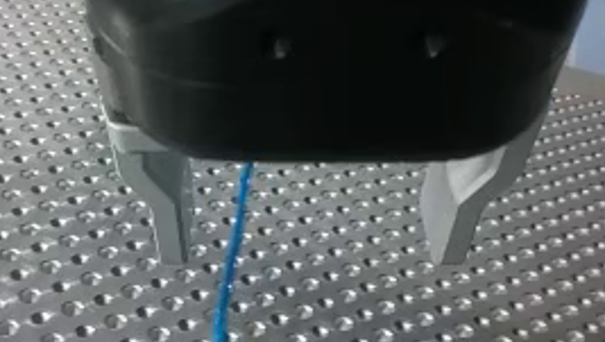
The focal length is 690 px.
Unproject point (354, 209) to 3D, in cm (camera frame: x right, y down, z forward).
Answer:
(3.1, 2.3, 41.2)

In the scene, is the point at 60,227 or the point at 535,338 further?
the point at 535,338

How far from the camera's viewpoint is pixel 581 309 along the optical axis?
38.7 centimetres

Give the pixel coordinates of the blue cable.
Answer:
(227, 288)

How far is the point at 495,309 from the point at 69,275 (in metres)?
0.220

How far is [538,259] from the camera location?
0.416 metres

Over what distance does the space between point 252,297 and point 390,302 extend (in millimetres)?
73

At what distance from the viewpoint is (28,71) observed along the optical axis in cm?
44.6

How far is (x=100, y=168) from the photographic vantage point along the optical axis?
0.382 metres

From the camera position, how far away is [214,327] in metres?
0.307

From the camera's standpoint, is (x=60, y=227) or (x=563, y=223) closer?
(x=60, y=227)

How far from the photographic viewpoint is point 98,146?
1.314ft

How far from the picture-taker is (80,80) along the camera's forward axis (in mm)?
453

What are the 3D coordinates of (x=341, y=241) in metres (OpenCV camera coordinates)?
(0.021, 0.039, 0.383)

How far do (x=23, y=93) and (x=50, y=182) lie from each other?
91 mm

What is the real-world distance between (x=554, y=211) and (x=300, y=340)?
226 mm

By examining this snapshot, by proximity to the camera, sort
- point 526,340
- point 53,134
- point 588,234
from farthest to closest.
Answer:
point 588,234, point 53,134, point 526,340

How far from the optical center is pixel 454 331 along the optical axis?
1.141 ft
